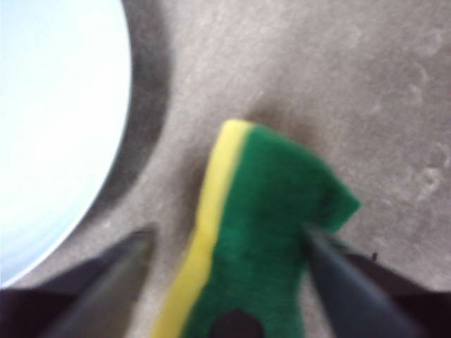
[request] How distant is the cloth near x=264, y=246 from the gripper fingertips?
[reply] 0.6 inches
